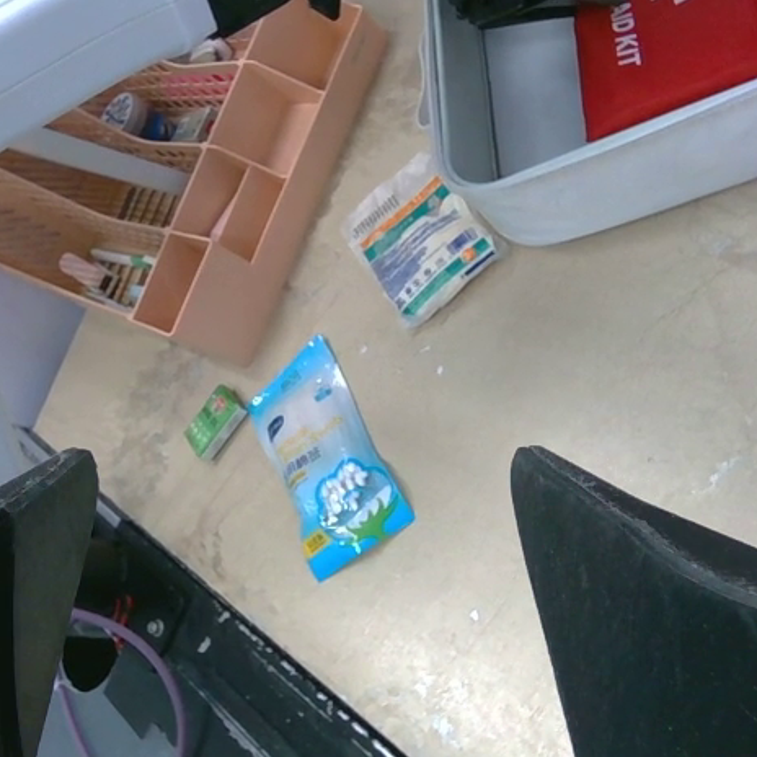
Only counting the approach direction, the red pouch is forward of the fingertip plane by 0.341 m.
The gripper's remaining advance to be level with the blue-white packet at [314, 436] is 0.224 m.
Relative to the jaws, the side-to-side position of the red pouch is 0.230 m to the right.
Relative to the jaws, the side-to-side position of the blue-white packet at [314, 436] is 0.005 m to the right.
